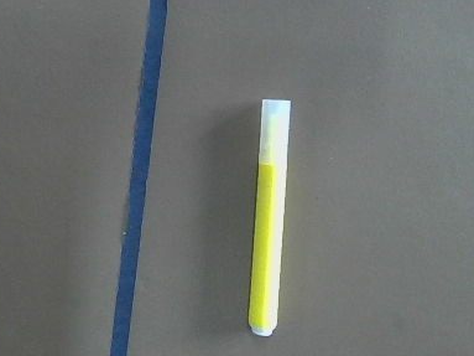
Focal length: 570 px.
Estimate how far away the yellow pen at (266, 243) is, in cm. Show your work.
Physical size: about 13.2 cm
Endpoints: (261, 335), (276, 100)
Size in pixels = sqrt((276 - 261)^2 + (335 - 100)^2) = 235 px
Depth = focal length * physical size / size in pixels = 570 * 13.2 / 235 = 32.0 cm
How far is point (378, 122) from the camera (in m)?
0.321
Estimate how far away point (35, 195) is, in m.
0.328
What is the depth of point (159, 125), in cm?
32.4
